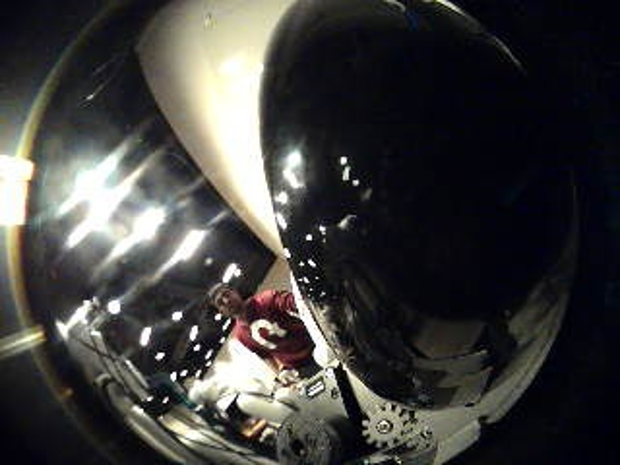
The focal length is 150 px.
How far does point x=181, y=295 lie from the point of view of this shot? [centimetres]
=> Around 277.1 cm.
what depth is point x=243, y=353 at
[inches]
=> 161.3 in from the camera.
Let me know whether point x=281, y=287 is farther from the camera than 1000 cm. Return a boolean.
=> false
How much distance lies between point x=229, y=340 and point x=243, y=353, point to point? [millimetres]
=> Straight line: 805 mm.
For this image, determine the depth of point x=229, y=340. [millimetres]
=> That's 4441 mm.
